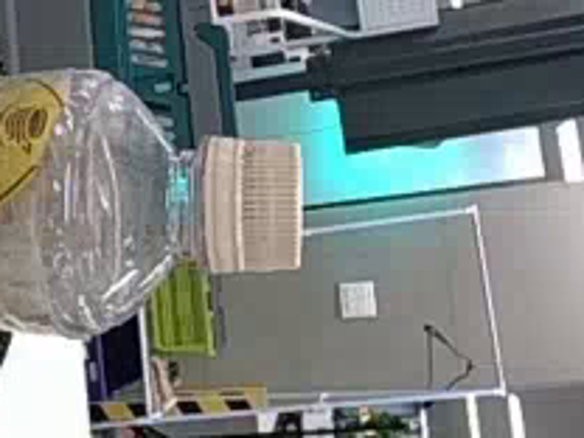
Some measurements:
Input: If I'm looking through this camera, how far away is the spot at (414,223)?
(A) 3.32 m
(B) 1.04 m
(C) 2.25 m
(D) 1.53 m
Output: C
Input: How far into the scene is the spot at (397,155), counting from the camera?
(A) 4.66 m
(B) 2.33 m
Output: B
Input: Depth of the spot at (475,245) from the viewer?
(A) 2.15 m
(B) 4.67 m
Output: A
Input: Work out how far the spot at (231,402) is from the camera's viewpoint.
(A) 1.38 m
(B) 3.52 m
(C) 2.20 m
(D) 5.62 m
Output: C
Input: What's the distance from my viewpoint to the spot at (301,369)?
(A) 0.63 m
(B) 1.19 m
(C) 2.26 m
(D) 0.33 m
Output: C
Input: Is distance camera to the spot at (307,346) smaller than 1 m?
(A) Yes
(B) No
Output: B
